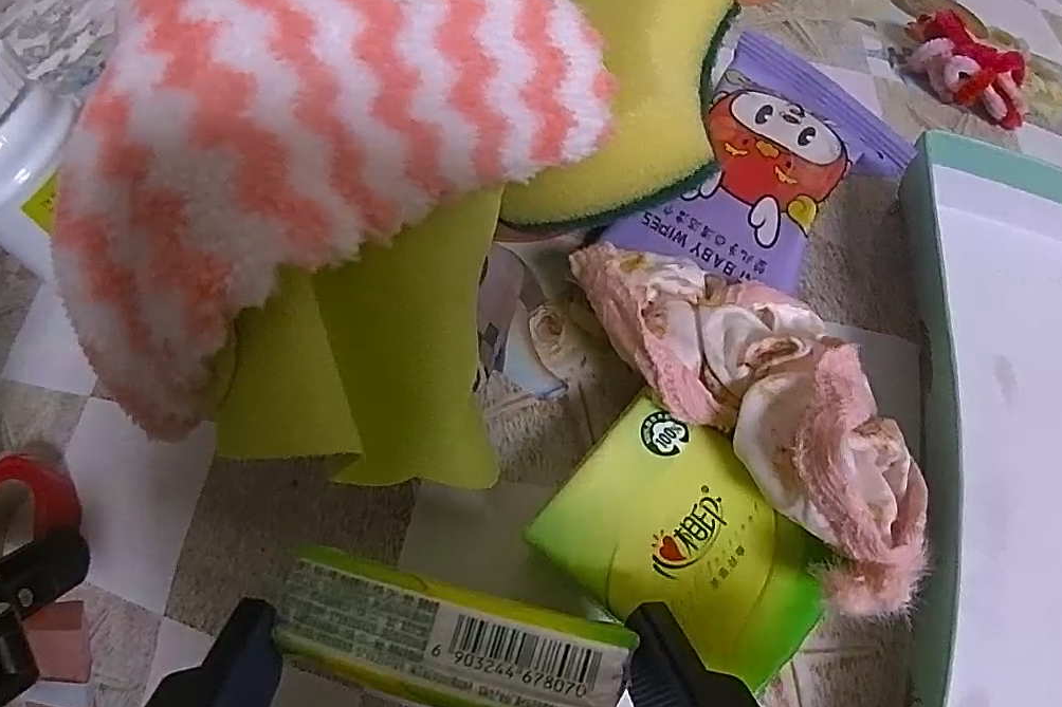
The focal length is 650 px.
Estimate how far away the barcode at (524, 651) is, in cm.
10.8
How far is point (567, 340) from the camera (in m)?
0.175
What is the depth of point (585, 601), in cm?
15.0
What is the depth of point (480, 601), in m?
0.106
